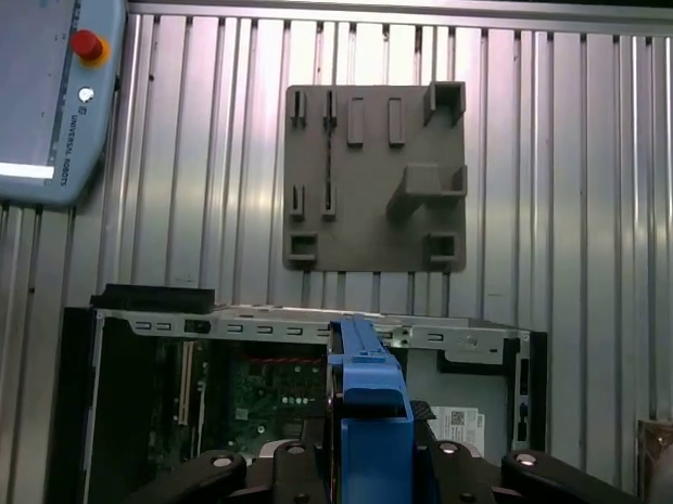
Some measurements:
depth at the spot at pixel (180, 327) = 12 in
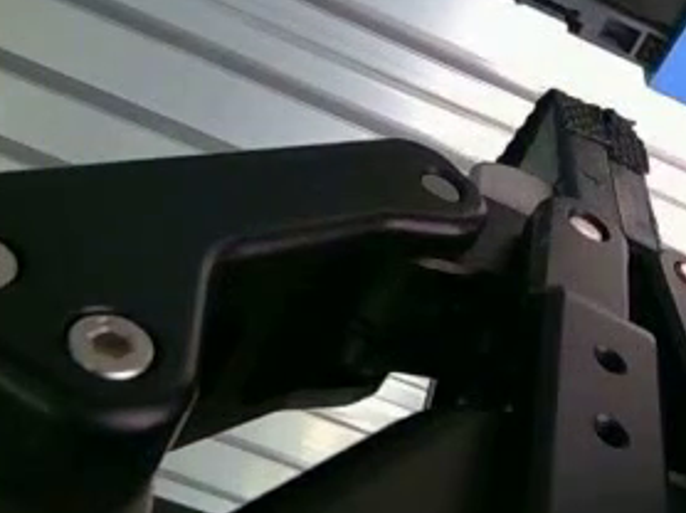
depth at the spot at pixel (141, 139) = 16 in
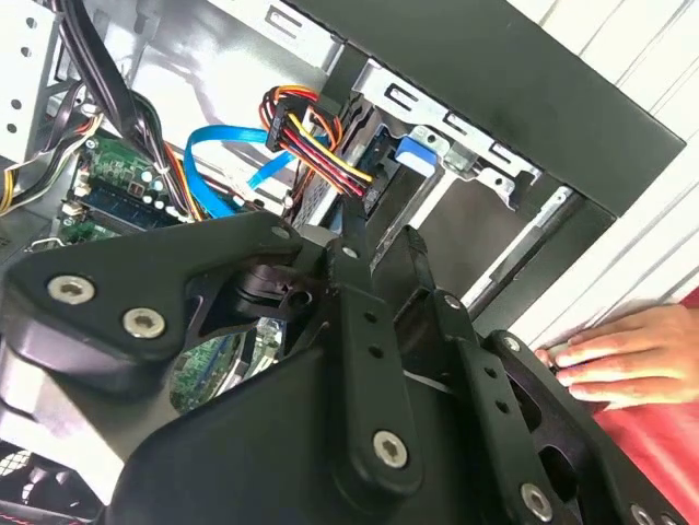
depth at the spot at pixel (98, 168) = 13 in
